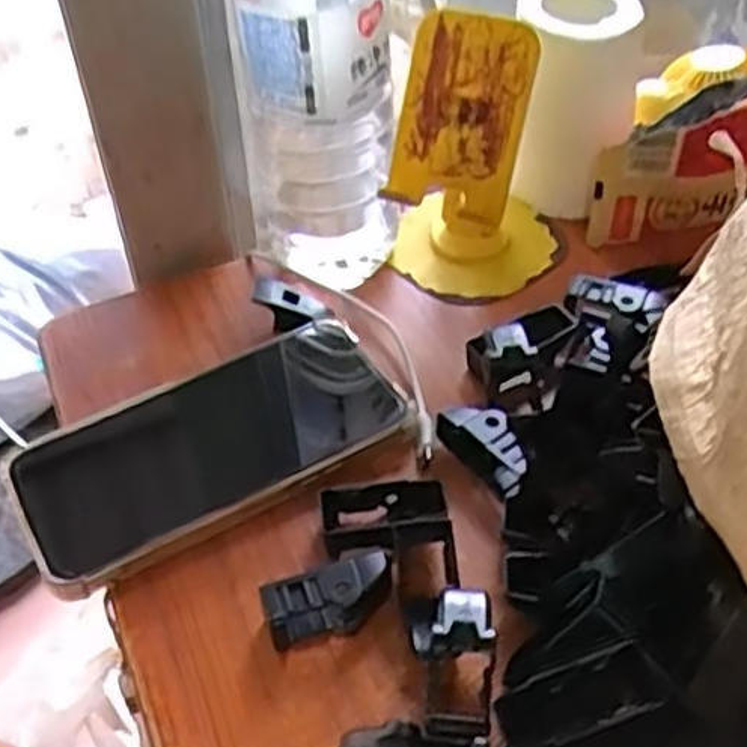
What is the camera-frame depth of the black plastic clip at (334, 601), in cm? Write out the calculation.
Edge pixels: (264, 620), (391, 578)
Real size across the line of sight ≈ 5.0 cm
Size in the image = √((391 - 264)² + (620 - 578)²) = 134 px
Focal length ≈ 950 px
Depth = focal length · real size / size in the image = 950 · 5.0 / 134 = 35.4 cm
